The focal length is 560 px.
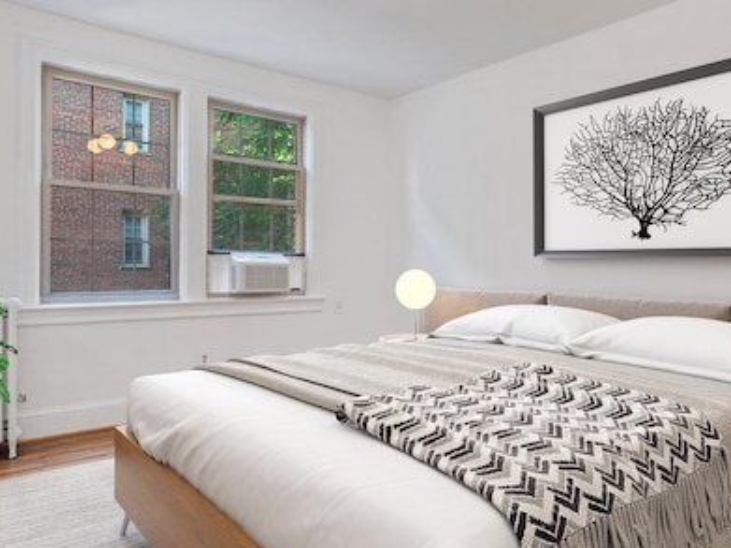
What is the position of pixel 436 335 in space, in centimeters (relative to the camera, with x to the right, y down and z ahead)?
(46, 38, 348)

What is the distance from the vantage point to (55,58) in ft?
11.9

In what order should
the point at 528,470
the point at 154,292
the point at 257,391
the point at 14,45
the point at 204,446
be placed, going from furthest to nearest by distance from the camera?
1. the point at 154,292
2. the point at 14,45
3. the point at 257,391
4. the point at 204,446
5. the point at 528,470

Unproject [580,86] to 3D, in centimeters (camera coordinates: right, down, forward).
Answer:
(135, -117, 334)

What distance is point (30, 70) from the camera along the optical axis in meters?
3.56

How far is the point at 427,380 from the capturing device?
2078 mm

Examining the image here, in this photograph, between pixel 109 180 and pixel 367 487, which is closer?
pixel 367 487

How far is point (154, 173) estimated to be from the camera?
412cm

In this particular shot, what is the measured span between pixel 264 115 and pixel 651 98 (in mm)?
2846

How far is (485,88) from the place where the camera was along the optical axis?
403 centimetres

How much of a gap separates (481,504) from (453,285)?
3.27m

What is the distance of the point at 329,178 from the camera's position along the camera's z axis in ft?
15.5

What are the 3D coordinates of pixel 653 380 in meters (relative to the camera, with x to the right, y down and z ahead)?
(1.10, 0.41, 2.02)

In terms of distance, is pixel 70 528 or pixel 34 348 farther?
pixel 34 348

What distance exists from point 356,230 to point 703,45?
2.95 metres

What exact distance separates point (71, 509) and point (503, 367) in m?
2.00

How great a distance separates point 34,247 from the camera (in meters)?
3.64

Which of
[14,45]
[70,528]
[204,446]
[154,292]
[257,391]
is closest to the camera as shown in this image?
[204,446]

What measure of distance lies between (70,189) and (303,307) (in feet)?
5.80

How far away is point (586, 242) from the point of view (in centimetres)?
329

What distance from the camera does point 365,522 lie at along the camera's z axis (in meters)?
1.11

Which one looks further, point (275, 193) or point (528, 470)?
point (275, 193)

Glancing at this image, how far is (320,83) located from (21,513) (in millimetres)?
3409
